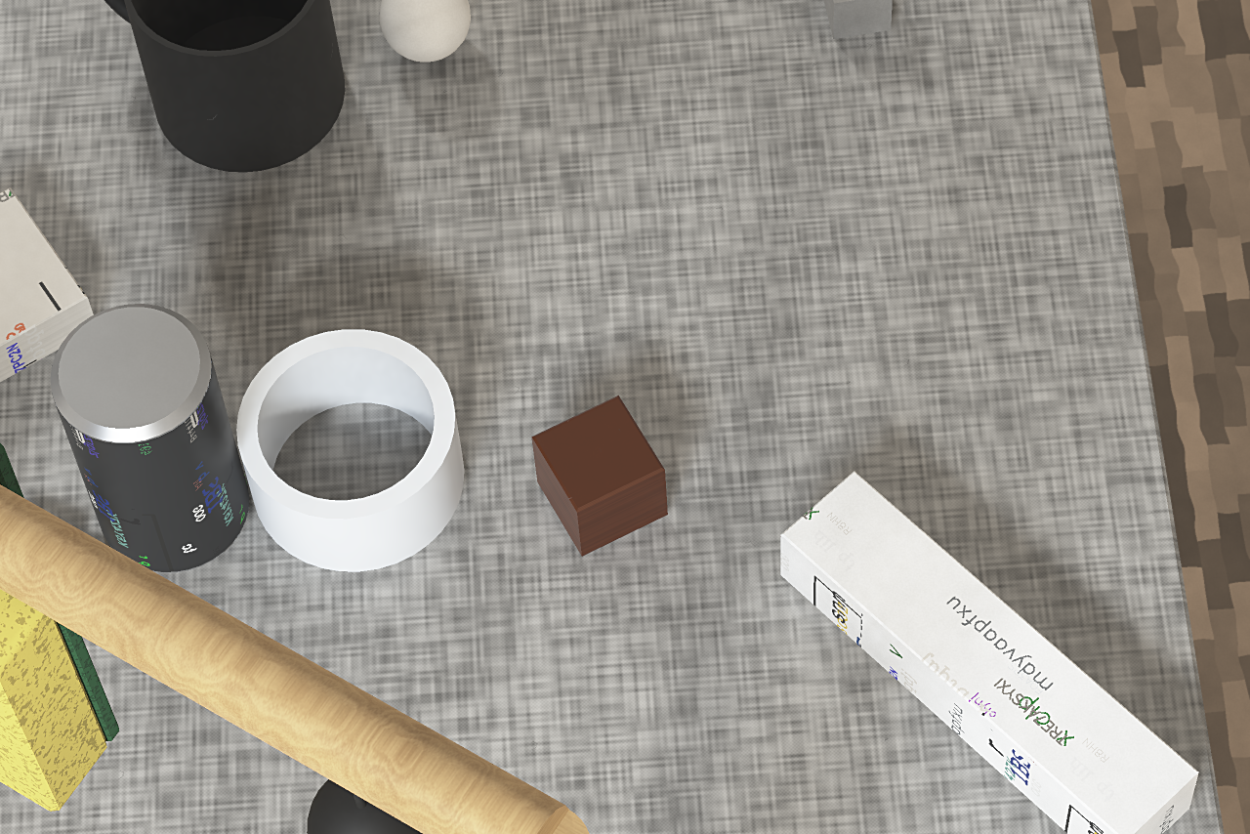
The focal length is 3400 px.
Depth comparison between point (1231, 804) and the box @ (982, 667): which is farther? -> point (1231, 804)
Along the viewing direction, how far away is point (395, 17), in feet? Number only. -> 5.2
Tell me how far it is between the block @ (600, 475) and point (1231, 804). (in feet) Number only. -> 3.4
